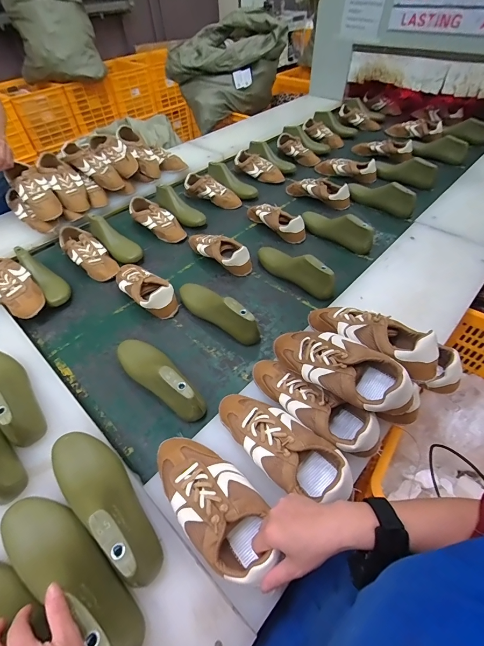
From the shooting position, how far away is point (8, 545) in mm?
424

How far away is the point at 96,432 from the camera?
0.559 meters

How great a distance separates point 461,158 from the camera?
1341 mm

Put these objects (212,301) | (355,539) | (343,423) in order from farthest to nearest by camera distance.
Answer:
(212,301)
(343,423)
(355,539)

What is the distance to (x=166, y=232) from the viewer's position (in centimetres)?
100.0

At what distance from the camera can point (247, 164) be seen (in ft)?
4.175

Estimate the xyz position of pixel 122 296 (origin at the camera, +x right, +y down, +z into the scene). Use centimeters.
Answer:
(-33.1, -7.4, 85.0)

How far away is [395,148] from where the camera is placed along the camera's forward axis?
1.379 meters

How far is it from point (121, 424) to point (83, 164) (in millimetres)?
931

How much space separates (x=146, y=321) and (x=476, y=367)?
100.0 centimetres

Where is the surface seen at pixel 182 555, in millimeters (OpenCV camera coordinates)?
(-84, 326, 433)

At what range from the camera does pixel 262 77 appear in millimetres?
1832

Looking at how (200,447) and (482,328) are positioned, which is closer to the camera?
(200,447)

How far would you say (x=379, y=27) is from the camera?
154.3 cm

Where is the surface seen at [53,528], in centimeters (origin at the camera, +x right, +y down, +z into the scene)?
(-26.5, 28.9, 43.3)

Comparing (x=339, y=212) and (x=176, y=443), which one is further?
(x=339, y=212)

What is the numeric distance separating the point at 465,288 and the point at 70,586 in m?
1.075

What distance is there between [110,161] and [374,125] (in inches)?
54.98

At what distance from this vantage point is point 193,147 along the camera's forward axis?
140.9cm

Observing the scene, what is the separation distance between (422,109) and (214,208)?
1.654 m

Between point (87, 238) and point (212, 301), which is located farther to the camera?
point (87, 238)

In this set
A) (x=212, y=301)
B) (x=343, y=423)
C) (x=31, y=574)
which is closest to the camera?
(x=31, y=574)

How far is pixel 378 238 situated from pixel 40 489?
3.412 feet
